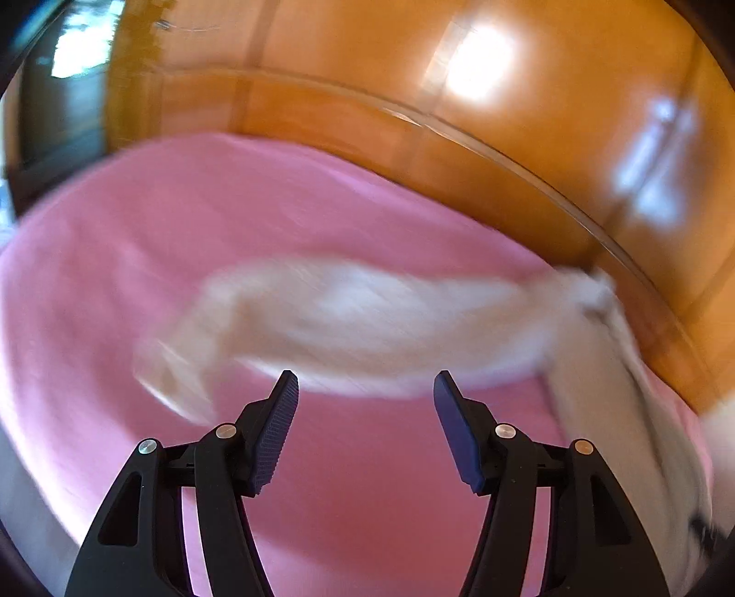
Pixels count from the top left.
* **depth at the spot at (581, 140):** 34 cm
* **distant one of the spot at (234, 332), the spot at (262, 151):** the spot at (262, 151)
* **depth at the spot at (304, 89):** 44 cm
